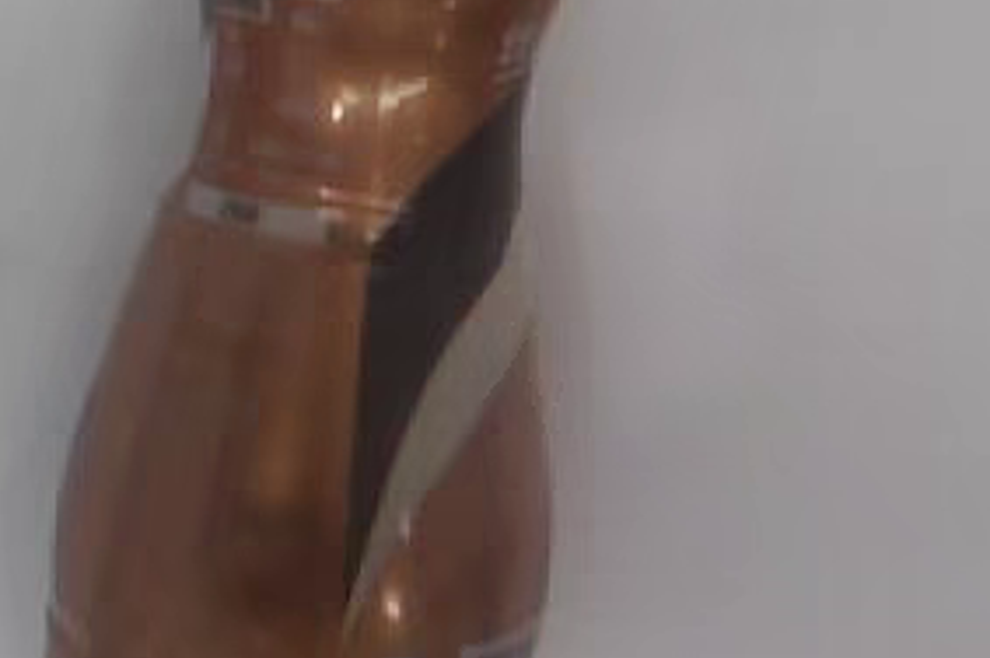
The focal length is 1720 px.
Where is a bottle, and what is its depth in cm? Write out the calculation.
Location: (306, 498)
Opposite edges: (76, 441), (547, 484)
Span in pixels = √((547 - 76)² + (484 - 441)²) = 473 px
Real span ≈ 5.2 cm
Distance from the camera = focal length × real span / span in pixels = 1720 × 5.2 / 473 = 18.9 cm
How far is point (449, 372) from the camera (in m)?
0.173
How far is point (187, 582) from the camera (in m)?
0.176
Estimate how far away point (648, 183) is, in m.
0.215
